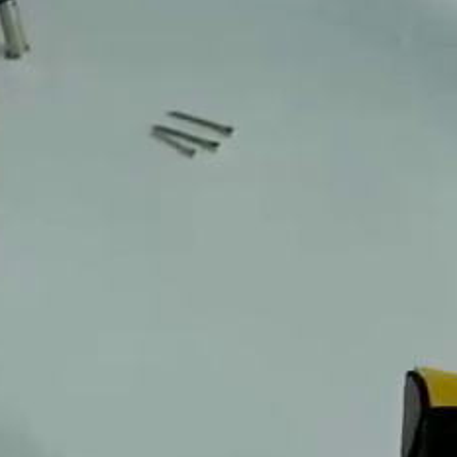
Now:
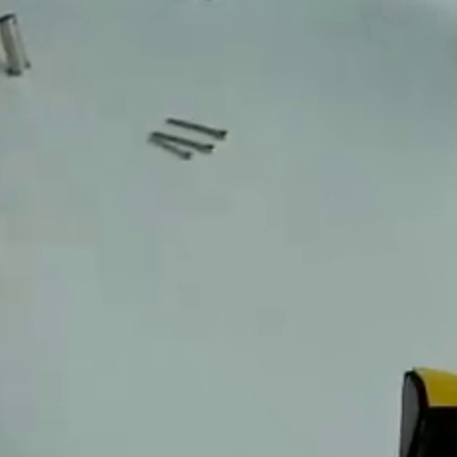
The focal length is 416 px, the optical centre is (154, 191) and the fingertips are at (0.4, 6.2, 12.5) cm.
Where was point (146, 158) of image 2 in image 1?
[148, 152]
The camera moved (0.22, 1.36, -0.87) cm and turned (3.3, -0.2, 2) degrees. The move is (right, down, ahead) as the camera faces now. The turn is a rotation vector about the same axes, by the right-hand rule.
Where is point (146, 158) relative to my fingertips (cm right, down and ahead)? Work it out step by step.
Same point in image 1: (148, 152)
Lens distortion: small
Corrected for the turn = (148, 152) rotated by (-3.3, 0.2, -2) degrees = (149, 176)
Parallax in y = 176 − 158 = 18 px
Pixels from centre = 176 − 191 = -15 px
Depth = (focal length × move down − pixels from centre × move ahead) ÷ parallax = (416 × 1.36 − (-15) × (-0.87)) ÷ 18 = (565.76 − 13.05) ÷ 18 = 552.71 ÷ 18 = 30.7 cm
Right of the camera = (x − centre x) × depth ÷ focal length = (146 − 154) × 30.7 ÷ 416 = -0.6 cm
Down from the camera = (y − centre y) × depth ÷ focal length = (158 − 191) × 30.7 ÷ 416 = -2.4 cm
Offset = (right, down, depth) − fingertips = (-0.6, -2.4, 30.7) − (0.4, 6.2, 12.5) = (-1.0, -8.6, 18.2) cm
Between the fingers? no
